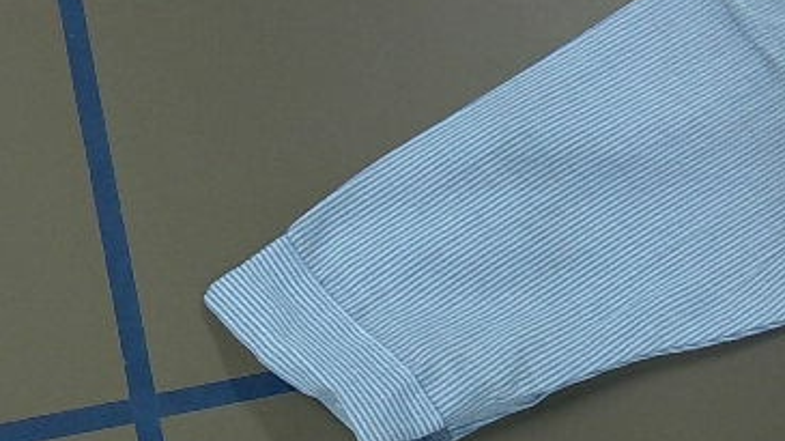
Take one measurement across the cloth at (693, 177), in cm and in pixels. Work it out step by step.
Physical size ≈ 15.8 cm
Opposite edges: (611, 18), (770, 326)
Size in the image = √((770 − 611)² + (326 − 18)²) = 347 px
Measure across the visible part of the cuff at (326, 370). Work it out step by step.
Physical size ≈ 3.6 cm
Opposite edges: (303, 392), (367, 333)
Size in the image = √((367 − 303)² + (392 − 333)²) = 87 px
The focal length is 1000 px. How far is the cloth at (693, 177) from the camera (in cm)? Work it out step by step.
Depth = focal length × physical size / size in the image = 1000 × 15.8 / 347 = 45.5 cm
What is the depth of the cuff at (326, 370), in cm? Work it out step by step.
Depth = focal length × physical size / size in the image = 1000 × 3.6 / 87 = 41.4 cm
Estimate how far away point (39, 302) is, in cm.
39.8
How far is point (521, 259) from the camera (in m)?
0.431
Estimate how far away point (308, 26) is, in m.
0.440
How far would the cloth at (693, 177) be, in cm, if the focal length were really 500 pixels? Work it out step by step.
Depth = focal length × physical size / size in the image = 500 × 15.8 / 347 = 22.8 cm
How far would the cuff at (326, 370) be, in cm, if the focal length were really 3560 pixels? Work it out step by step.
Depth = focal length × physical size / size in the image = 3560 × 3.6 / 87 = 147.3 cm
